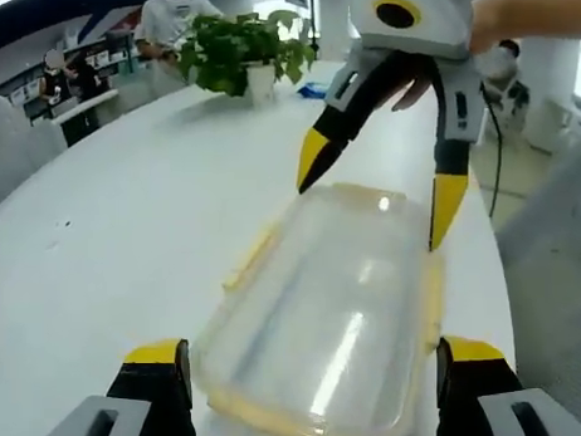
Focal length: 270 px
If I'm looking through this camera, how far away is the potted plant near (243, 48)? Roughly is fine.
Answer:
55 centimeters
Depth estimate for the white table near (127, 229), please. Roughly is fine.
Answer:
31 centimeters
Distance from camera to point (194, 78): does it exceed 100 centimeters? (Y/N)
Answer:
N
